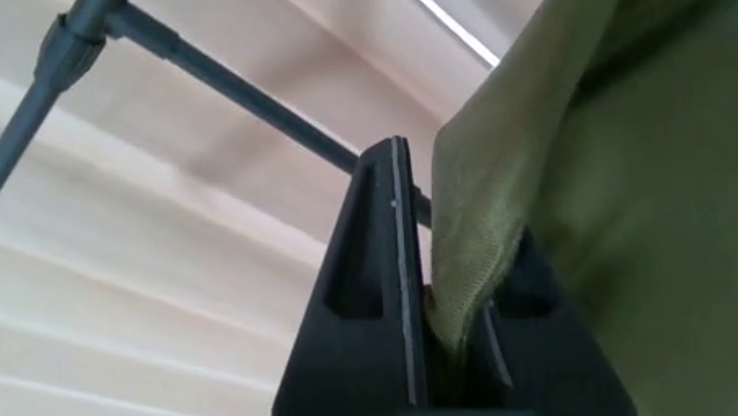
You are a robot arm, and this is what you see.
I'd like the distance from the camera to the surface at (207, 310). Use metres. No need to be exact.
It's 0.84 metres away.
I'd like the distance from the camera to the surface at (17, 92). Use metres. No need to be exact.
It's 0.58 metres away.
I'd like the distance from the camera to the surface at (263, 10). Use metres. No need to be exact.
It's 0.56 metres away.
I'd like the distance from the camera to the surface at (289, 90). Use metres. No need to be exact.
It's 0.63 metres away.
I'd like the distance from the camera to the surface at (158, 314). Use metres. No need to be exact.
It's 0.82 metres away.
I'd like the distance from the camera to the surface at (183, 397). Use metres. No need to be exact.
It's 0.97 metres away.
